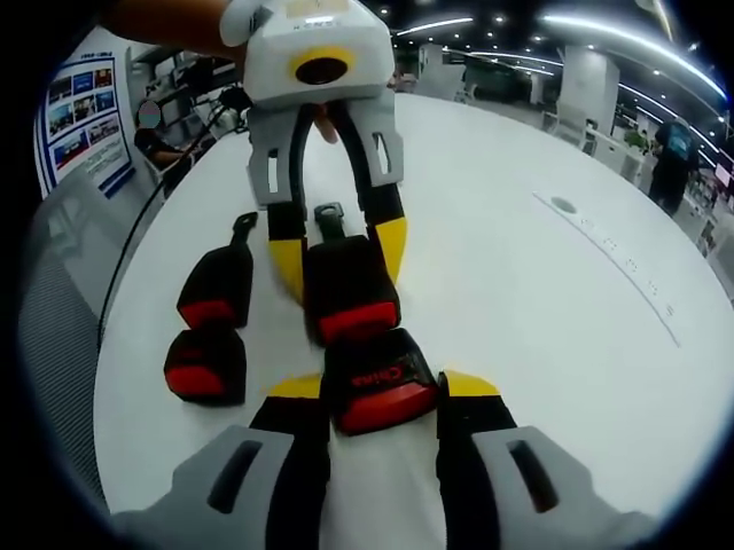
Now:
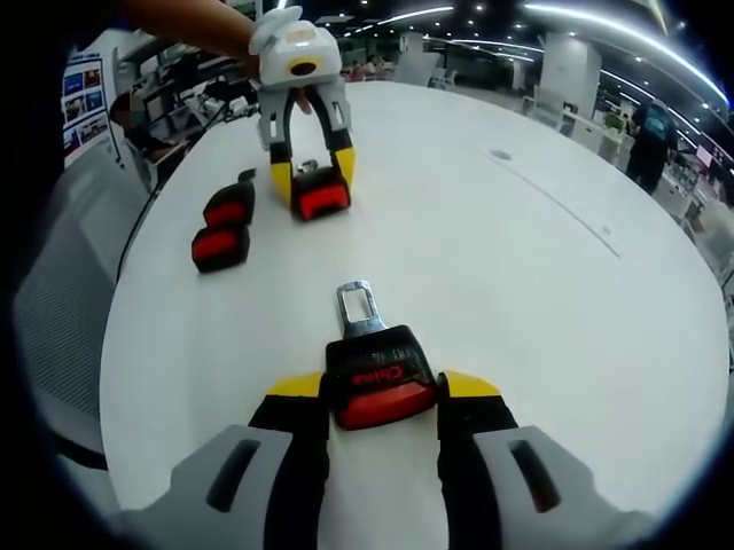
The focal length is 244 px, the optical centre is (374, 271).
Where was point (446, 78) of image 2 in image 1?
[466, 91]
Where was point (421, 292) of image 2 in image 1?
hidden
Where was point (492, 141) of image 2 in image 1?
[543, 174]
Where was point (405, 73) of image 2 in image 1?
[426, 86]
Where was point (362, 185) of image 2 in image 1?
[408, 250]
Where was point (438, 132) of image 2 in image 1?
[484, 160]
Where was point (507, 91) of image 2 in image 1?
[525, 104]
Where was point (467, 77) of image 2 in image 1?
[486, 90]
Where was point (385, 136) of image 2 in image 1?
[424, 165]
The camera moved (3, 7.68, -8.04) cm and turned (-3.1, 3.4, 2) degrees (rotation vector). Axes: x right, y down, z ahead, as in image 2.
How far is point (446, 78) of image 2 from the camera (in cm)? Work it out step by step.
Same point in image 1: (466, 91)
Lens distortion: too large to triangulate
Depth by eye ≈ 352.9 cm
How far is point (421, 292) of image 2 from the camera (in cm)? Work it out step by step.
Same point in image 1: hidden, so can't triangulate
Depth by eye ≈ 17.5 cm
